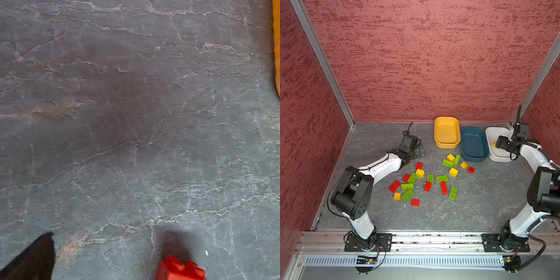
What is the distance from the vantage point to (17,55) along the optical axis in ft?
0.695

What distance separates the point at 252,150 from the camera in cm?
22.3

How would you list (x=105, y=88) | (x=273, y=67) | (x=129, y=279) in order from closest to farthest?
(x=129, y=279) → (x=105, y=88) → (x=273, y=67)

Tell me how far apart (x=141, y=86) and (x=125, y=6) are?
8.2 centimetres

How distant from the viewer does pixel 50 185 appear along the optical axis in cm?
19.9

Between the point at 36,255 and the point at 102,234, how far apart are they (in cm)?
11.0

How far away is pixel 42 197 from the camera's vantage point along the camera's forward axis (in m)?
0.197

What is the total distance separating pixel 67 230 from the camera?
0.642 ft

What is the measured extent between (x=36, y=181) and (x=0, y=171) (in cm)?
2.6

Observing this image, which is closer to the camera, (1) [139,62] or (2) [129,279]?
(2) [129,279]

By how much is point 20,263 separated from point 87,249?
115mm

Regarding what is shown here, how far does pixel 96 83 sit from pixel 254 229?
7.42 inches

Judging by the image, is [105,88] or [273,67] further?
[273,67]

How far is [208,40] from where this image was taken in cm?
23.6

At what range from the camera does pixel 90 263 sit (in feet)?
0.637

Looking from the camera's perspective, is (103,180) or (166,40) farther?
(166,40)

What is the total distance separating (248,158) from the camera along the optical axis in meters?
0.221

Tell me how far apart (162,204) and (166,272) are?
4.7 centimetres

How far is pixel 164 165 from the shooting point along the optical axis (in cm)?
21.1

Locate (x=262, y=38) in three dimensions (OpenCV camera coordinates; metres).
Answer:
(0.142, -0.109, 0.245)

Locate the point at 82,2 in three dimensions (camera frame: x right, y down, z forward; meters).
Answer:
(-0.055, -0.126, 0.227)

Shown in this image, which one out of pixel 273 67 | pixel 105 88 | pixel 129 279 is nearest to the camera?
pixel 129 279

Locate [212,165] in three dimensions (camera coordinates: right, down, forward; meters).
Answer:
(0.069, 0.022, 0.216)
